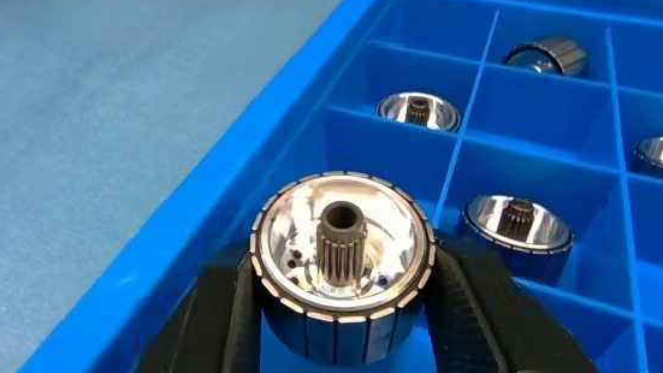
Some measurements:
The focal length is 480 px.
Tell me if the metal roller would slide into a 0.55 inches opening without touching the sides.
no
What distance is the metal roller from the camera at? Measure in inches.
3.5 inches
